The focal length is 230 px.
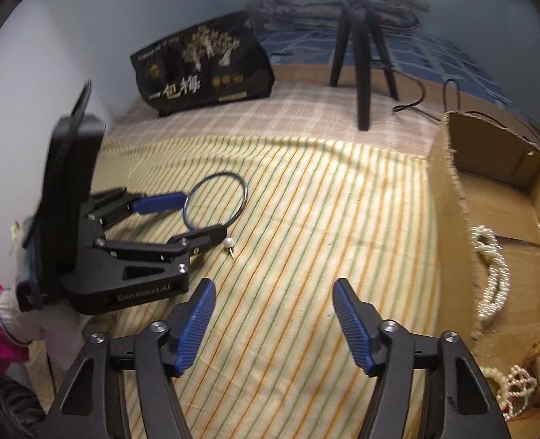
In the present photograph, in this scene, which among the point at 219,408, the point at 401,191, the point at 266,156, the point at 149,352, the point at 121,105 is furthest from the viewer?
the point at 121,105

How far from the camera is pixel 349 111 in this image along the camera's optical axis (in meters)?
0.256

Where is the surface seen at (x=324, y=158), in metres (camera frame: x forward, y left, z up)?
(0.207, -0.052, 0.059)

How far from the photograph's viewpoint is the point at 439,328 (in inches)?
4.04

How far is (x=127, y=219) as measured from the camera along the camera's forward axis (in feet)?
0.739

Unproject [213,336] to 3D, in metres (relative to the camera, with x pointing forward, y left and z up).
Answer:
(0.140, 0.041, -0.082)

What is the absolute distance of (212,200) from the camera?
21.1 cm

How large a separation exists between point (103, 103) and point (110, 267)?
0.515 meters

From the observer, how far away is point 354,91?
0.941ft

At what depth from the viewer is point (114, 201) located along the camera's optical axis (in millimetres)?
165

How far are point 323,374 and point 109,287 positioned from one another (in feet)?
0.440

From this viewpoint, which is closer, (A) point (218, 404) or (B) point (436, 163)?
(A) point (218, 404)

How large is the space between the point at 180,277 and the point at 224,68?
11.98 inches

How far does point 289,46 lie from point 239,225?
0.624 m

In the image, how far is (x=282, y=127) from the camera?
25.4 cm

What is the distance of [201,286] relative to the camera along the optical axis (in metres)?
0.107

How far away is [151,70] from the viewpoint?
287mm

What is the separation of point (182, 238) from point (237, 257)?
4.5cm

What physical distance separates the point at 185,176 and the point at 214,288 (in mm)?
165

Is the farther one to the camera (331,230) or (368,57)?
(368,57)

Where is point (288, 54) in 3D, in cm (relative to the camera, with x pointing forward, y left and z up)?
(45.8, -4.4, 41.9)

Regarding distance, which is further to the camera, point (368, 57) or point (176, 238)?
point (368, 57)

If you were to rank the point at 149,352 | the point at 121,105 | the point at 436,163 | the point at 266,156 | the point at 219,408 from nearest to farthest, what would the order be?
the point at 149,352, the point at 219,408, the point at 436,163, the point at 266,156, the point at 121,105
